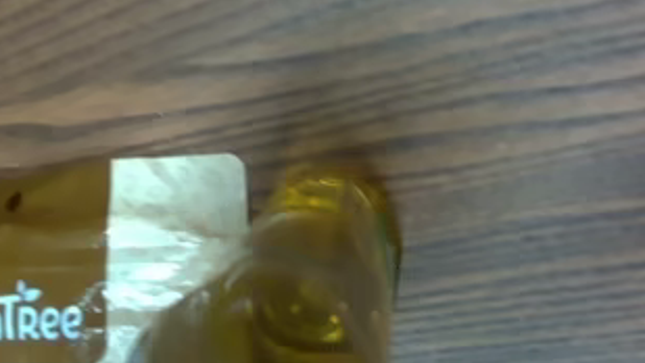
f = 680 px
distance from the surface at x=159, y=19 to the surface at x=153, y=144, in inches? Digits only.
1.6
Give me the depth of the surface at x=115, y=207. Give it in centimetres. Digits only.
21.3
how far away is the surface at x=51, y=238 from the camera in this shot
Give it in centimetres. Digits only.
21.0
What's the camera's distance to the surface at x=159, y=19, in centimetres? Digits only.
21.6
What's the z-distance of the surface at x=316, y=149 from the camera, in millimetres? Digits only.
217
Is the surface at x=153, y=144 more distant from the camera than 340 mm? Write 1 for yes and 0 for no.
0
